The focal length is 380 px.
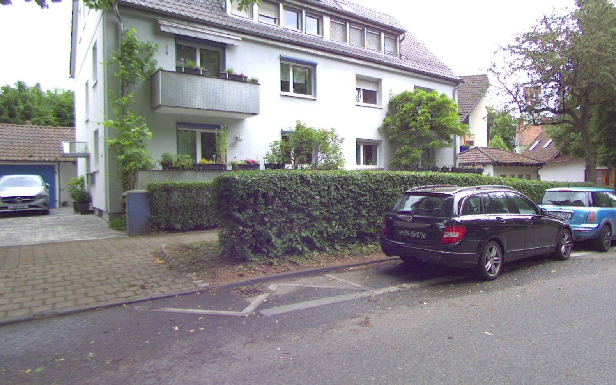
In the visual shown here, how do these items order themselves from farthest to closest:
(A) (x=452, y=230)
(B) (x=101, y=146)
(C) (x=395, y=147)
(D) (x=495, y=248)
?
1. (C) (x=395, y=147)
2. (B) (x=101, y=146)
3. (D) (x=495, y=248)
4. (A) (x=452, y=230)

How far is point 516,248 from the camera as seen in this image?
21.3 ft

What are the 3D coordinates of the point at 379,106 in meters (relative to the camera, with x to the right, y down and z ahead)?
(3.52, -4.01, 18.53)

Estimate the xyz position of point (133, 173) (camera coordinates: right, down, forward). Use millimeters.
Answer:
(-4949, -527, 11011)

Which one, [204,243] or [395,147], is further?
[395,147]

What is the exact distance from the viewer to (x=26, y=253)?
23.5ft

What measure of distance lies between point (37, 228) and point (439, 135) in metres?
16.4

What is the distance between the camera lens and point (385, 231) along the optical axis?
21.1 feet

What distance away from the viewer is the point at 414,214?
6.24 meters

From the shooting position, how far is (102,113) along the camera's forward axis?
11795 millimetres

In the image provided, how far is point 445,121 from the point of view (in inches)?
660

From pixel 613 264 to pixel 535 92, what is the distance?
410 inches

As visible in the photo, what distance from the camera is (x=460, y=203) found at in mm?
5982

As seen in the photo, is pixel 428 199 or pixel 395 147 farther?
pixel 395 147

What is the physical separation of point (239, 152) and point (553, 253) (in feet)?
34.0

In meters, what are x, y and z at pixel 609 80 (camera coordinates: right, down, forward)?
(11.70, -4.16, 14.54)

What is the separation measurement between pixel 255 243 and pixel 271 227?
0.37m

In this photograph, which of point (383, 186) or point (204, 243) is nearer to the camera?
point (204, 243)

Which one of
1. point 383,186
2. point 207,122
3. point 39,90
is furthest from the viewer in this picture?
point 39,90

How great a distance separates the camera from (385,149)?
18851 millimetres

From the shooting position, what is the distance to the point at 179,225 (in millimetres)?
10542

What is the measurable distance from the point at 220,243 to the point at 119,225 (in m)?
5.35

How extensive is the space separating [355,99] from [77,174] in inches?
551
